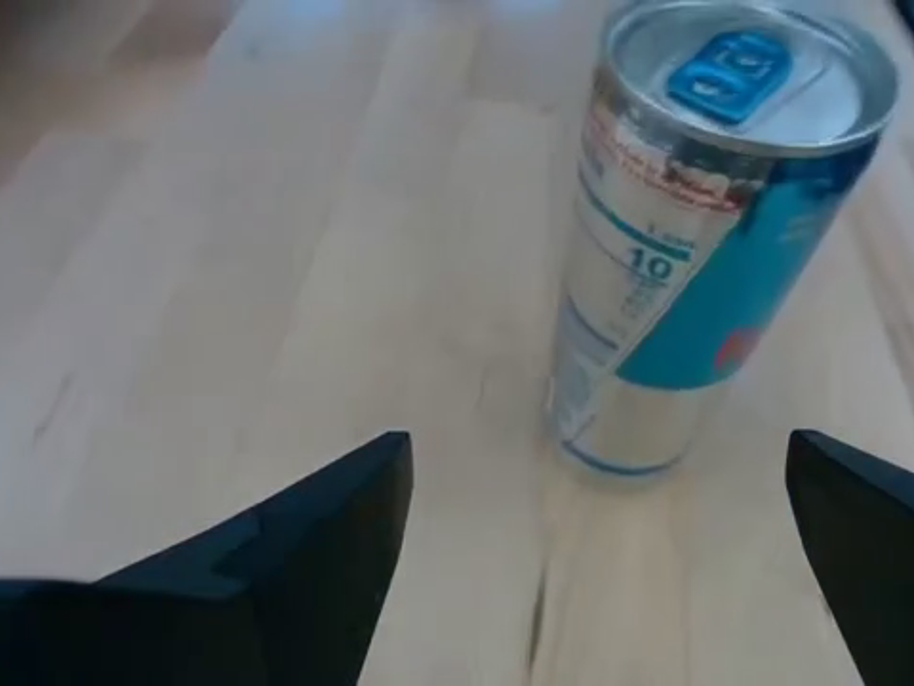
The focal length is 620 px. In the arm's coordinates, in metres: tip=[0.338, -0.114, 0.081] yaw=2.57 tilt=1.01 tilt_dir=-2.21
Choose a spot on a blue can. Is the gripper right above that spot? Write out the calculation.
Blue can: at (709, 227)
Going straight down, the gripper lands at: (538, 599)
Offset right in the picture ≈ 0.020 m
Offset up in the picture ≈ 0.037 m
Picture right, in the arm's axes = (cos(yaw), sin(yaw)) = (cos(2.57), sin(2.57)) = (-0.841, 0.541)
Picture up, in the arm's axes = (-sin(yaw), cos(yaw)) = (-0.541, -0.841)
Move = offset right × picture right + offset up × picture up = 0.020 × (-0.841, 0.541) + 0.037 × (-0.541, -0.841) = (-0.037, -0.020) m
Goal = tip + move = (0.338, -0.114) + (-0.037, -0.020) = (0.301, -0.134) m
Distance to move = √((-0.037)² + (-0.020)²) = 0.042 m
Lined up (within 0.02 m)? 0.042 ≥ 0.02, so no
